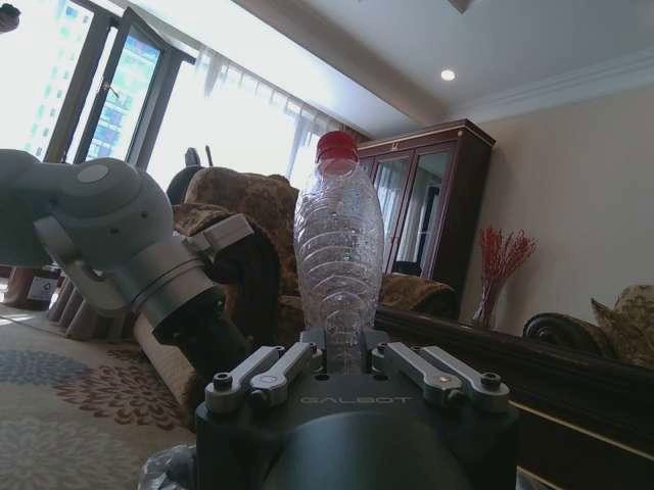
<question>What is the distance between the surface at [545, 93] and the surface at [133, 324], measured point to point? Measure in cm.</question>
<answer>Estimated: 335.5 cm.</answer>
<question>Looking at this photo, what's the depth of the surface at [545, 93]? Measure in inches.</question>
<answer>123.3 in, roughly.</answer>
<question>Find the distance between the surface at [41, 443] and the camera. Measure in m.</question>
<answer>The surface at [41, 443] sits about 0.934 m away.</answer>
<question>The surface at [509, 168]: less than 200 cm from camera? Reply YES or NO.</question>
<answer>NO.</answer>
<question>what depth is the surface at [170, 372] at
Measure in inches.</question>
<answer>It's 52.0 in away.</answer>
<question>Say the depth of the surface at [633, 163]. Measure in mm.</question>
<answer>About 2520 mm from the camera.</answer>
